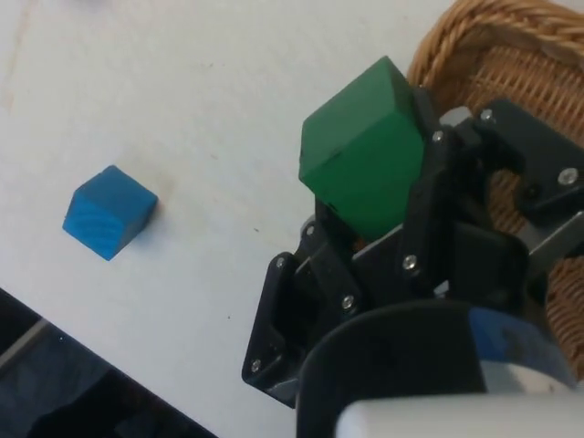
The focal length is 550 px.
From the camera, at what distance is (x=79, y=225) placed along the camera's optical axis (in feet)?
1.529

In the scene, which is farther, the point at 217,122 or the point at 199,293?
the point at 199,293

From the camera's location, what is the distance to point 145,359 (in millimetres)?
619

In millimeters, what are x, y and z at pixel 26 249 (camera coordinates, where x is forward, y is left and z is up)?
(589, 282, -22)

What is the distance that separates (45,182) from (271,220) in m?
0.230

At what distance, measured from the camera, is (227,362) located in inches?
22.52

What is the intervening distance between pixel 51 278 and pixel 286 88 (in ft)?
1.188

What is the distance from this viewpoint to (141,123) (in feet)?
1.485

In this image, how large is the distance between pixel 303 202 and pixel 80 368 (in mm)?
1845

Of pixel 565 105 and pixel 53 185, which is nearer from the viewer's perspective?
pixel 565 105

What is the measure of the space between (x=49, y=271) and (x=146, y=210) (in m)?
0.186

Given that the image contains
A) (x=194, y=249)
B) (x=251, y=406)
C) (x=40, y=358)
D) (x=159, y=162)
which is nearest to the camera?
(x=159, y=162)

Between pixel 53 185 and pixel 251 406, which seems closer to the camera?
pixel 53 185

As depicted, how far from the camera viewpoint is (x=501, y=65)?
32.2 centimetres

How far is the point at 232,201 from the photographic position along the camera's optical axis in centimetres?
46.2

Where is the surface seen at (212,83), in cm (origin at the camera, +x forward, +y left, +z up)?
(41.2, 6.1, 10.8)

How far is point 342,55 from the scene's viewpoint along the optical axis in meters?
0.368

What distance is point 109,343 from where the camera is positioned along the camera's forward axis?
62.6cm

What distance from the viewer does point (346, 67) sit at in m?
0.372

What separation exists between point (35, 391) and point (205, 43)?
7.361 ft

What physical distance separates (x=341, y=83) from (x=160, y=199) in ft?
0.655

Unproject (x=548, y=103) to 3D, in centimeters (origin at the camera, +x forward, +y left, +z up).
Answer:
(32.6, -14.8, 7.3)

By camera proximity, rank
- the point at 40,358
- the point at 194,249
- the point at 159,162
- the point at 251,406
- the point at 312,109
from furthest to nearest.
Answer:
the point at 40,358, the point at 251,406, the point at 194,249, the point at 159,162, the point at 312,109
